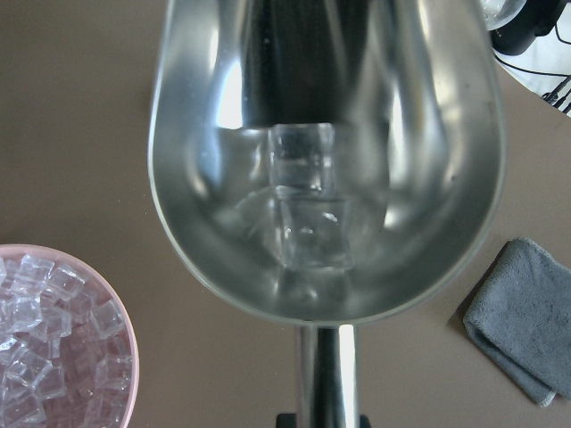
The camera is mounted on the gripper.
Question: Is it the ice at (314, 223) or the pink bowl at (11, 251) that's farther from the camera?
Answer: the pink bowl

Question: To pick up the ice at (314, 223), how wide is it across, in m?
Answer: 0.018 m

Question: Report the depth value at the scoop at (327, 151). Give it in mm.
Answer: 126 mm

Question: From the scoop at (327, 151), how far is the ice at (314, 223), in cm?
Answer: 2.4 cm

